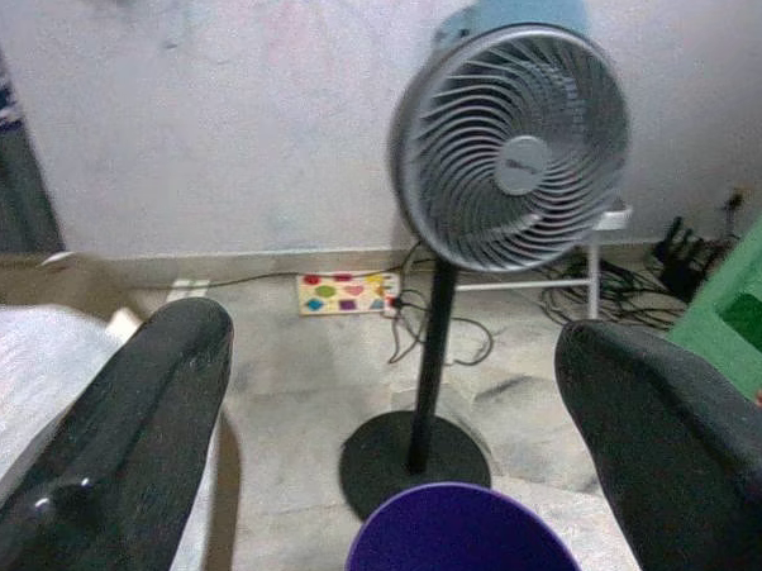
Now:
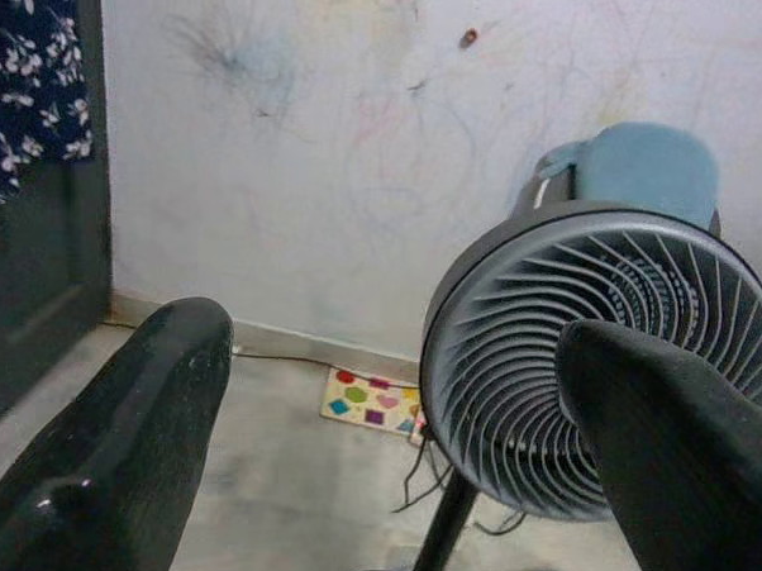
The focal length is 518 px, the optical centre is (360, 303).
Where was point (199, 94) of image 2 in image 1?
[101, 39]
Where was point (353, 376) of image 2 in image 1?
[318, 277]
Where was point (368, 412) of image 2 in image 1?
[341, 302]
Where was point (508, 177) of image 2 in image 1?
[410, 57]
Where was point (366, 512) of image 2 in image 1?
[364, 376]
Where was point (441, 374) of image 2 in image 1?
[411, 181]
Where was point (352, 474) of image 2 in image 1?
[343, 351]
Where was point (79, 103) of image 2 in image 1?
out of view
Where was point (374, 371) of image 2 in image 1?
[335, 268]
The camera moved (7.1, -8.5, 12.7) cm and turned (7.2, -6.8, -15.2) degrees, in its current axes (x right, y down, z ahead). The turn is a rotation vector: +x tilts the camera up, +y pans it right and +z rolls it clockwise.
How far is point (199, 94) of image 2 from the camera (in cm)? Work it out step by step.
In image 1: (101, 39)
Lens distortion: small
With the camera's turn undone = (101, 39) rotated by (-7.2, 6.8, 15.2) degrees = (247, 80)
Shift in x = 247 - 199 = 48 px
Pixels from centre = 247 - 360 = -113 px
Depth = (focal length * move right - pixels from centre * move ahead) / shift = (518 * 7.1 - (-113) * 12.7) / 48 = (3677.8 - (-1435.1)) / 48 = 5112.9 / 48 = 106.5 cm
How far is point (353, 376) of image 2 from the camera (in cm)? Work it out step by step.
In image 1: (318, 277)
Lens distortion: small
With the camera's turn undone = (318, 277) rotated by (-7.2, 6.8, 15.2) degrees = (379, 340)
Shift in y = 340 - 376 = -36 px
Pixels from centre = 340 - 303 = 37 px
Depth = (focal length * move down - pixels from centre * move ahead) / shift = (518 * (-8.5) - 37 * 12.7) / (-36) = (-4403 - 469.9) / (-36) = -4872.9 / (-36) = 135.4 cm
